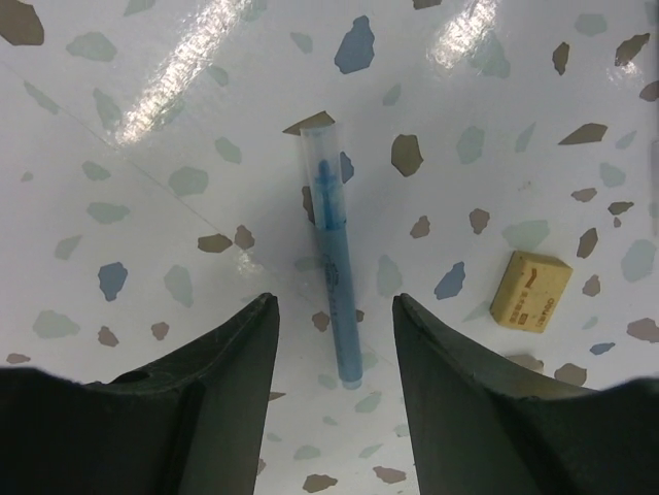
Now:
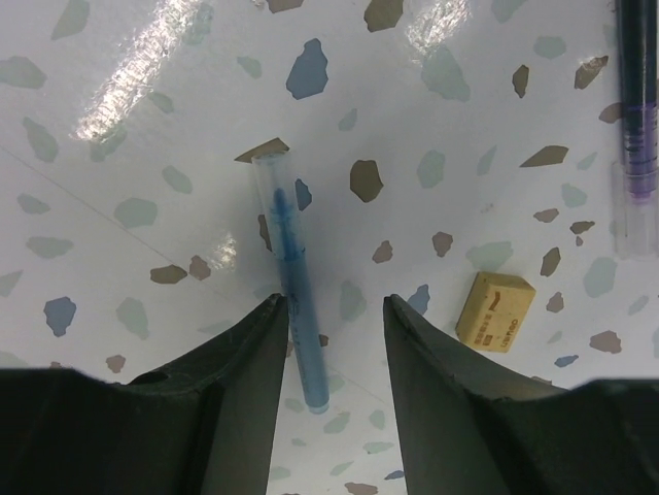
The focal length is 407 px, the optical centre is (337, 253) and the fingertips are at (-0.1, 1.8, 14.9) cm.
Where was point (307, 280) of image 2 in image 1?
[346, 251]
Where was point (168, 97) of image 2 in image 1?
[224, 70]
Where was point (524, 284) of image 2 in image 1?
[561, 263]
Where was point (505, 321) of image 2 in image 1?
[541, 299]
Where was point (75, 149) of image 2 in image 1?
[138, 118]
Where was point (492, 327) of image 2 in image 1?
[528, 305]
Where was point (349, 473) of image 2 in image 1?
[378, 457]
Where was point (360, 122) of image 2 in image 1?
[403, 97]
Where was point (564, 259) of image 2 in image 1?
[602, 240]
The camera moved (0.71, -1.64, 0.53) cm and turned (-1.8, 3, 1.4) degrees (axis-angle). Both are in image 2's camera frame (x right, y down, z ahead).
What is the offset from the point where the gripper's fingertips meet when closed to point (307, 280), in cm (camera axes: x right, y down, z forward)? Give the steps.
Match in image 1: (346, 251)
Lens distortion: small
Corrected for the turn = (346, 251) rotated by (1.8, -3, -1.4) degrees = (324, 238)
Disparity in y = 238 − 280 = -42 px
Pixels from centre = 238 − 253 = -15 px
Depth = (focal length × move down − pixels from centre × move ahead) ÷ disparity = (407 × (-1.64) − (-15) × 0.53) ÷ (-42) = (-667.48 − (-7.95)) ÷ (-42) = -659.53 ÷ (-42) = 15.7 cm
Right of the camera = (x − centre x) × depth ÷ focal length = (307 − 337) × 15.7 ÷ 407 = -1.2 cm
Down from the camera = (y − centre y) × depth ÷ focal length = (280 − 253) × 15.7 ÷ 407 = 1.0 cm
From the fingertips = (right, down, depth) − fingertips = (-1.2, 1.0, 15.7) − (-0.1, 1.8, 14.9) = (-1.1, -0.8, 0.8) cm
Between the fingers? maybe
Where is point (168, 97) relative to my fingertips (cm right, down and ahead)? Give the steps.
Match in image 1: (224, 70)
Lens distortion: small
Corrected for the turn = (224, 70) rotated by (1.8, -3, -1.4) degrees = (194, 54)
Disparity in y = 54 − 97 = -43 px
Pixels from centre = 54 − 253 = -199 px
Depth = (focal length × move down − pixels from centre × move ahead) ÷ disparity = (407 × (-1.64) − (-199) × 0.53) ÷ (-43) = (-667.48 − (-105.47)) ÷ (-43) = -562.01 ÷ (-43) = 13.1 cm
Right of the camera = (x − centre x) × depth ÷ focal length = (168 − 337) × 13.1 ÷ 407 = -5.4 cm
Down from the camera = (y − centre y) × depth ÷ focal length = (97 − 253) × 13.1 ÷ 407 = -5.0 cm
From the fingertips = (right, down, depth) − fingertips = (-5.4, -5.0, 13.1) − (-0.1, 1.8, 14.9) = (-5.3, -6.8, -1.8) cm
Between the fingers? no
